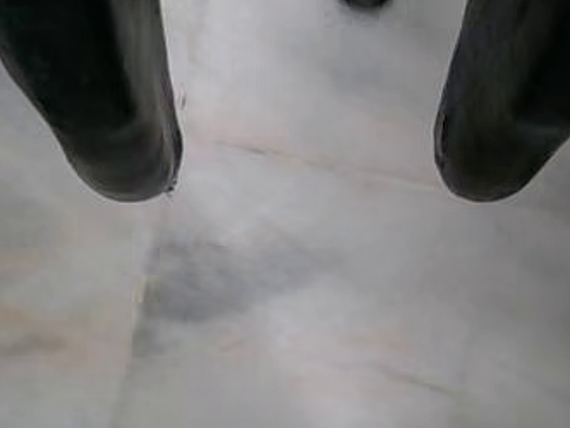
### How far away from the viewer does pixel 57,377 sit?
It's 679 mm away.

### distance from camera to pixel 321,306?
I'd say 653 mm.

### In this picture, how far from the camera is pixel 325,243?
Somewhere near 649 mm.

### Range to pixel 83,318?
About 673 mm from the camera.

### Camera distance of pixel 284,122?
Looks like 647 mm.

